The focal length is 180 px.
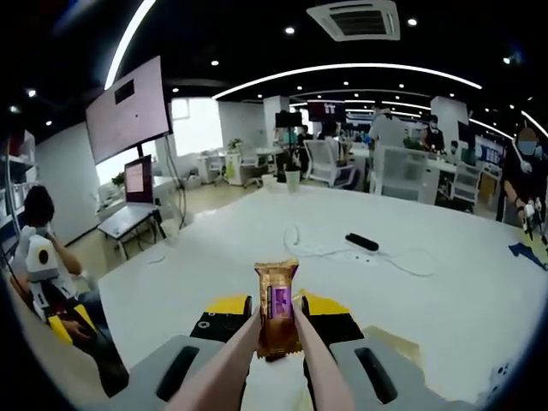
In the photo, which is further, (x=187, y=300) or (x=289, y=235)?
(x=289, y=235)

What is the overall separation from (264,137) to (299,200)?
6.121m

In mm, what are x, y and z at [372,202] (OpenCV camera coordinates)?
(473, -45, 806)

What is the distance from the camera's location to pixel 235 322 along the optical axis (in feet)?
0.227

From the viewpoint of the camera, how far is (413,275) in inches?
14.04

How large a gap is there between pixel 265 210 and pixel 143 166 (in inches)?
24.56

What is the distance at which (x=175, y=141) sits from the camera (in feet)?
13.236

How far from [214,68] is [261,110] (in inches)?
125.40

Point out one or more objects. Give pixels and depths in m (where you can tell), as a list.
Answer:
- black cable block [361,242]
- snack bar [276,307]: 0.096 m

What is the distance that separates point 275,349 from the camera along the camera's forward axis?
0.270 ft

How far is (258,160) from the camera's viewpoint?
360.8cm

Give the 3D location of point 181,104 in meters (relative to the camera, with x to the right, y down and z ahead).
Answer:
(-2.653, -2.960, 3.866)

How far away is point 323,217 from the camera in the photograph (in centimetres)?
70.5

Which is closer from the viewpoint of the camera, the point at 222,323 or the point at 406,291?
the point at 222,323

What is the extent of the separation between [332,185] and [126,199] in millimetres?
1988

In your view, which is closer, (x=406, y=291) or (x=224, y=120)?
(x=406, y=291)

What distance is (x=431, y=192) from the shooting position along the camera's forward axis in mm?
1850

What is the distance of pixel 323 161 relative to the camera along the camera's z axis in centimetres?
211.3
